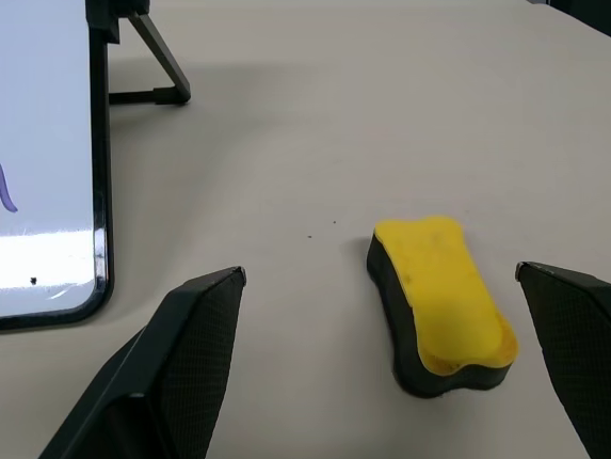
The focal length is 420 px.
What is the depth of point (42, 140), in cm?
15.8
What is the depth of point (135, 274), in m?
0.170
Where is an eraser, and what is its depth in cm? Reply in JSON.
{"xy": [444, 298], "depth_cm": 14.5}
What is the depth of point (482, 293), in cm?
14.7
